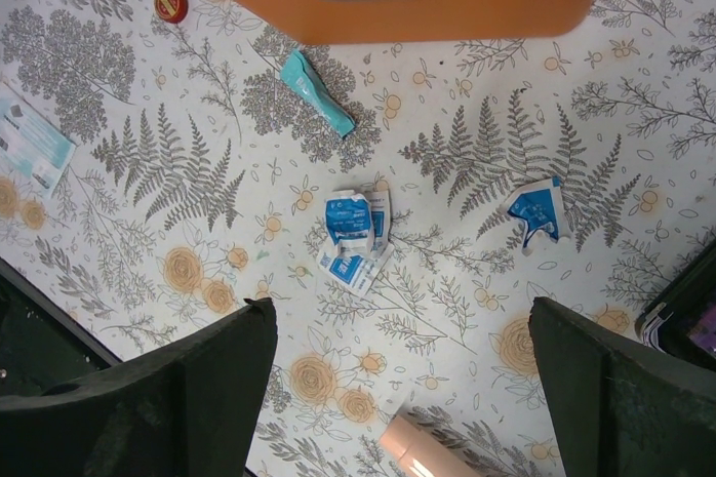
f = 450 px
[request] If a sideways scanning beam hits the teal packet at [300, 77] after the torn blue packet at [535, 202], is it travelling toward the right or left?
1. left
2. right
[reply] 1
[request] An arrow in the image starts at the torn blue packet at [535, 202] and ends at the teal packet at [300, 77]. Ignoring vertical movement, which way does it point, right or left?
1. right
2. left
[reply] 2
